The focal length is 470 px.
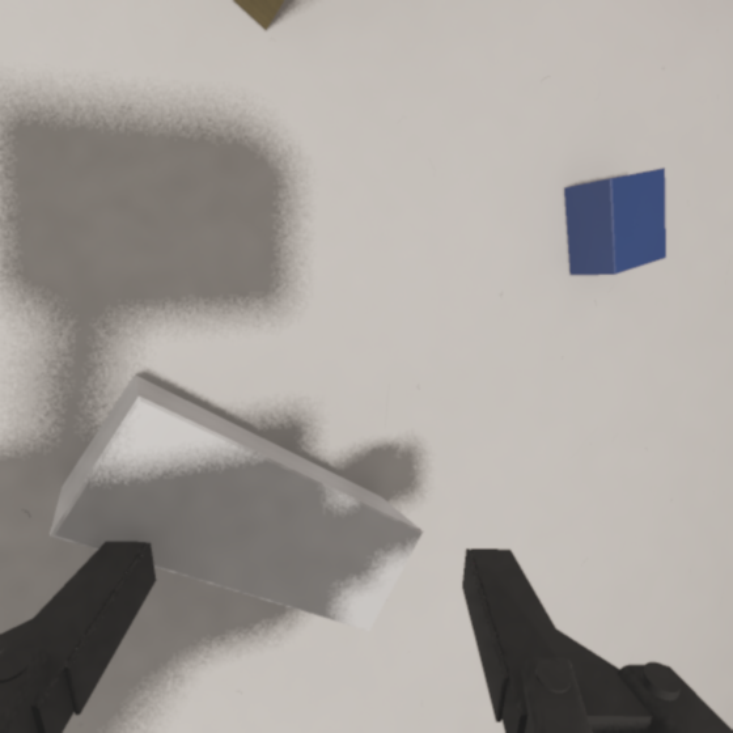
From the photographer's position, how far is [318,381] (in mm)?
141

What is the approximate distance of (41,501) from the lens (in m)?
0.112

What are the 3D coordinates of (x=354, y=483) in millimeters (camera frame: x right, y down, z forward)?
(-4, 38, 151)

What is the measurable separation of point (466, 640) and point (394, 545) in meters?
0.091

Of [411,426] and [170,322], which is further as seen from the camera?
[411,426]

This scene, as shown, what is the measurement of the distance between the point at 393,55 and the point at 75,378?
123mm

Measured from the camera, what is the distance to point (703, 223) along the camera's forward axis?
0.220 meters

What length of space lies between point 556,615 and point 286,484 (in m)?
0.171

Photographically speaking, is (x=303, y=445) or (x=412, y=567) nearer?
(x=303, y=445)

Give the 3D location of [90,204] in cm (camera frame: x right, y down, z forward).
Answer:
(-6.3, -3.7, 10.8)

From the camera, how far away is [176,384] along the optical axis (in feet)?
0.402

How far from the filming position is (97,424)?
0.115 metres

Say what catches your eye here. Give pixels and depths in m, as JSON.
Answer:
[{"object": "block", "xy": [233, 509], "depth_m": 0.108}]

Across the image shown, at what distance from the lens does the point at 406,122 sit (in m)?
0.141

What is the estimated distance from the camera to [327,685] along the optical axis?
16.1 cm

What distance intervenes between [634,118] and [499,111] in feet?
0.232

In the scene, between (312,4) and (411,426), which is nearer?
(312,4)

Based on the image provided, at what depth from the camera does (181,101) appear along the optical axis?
0.370 ft
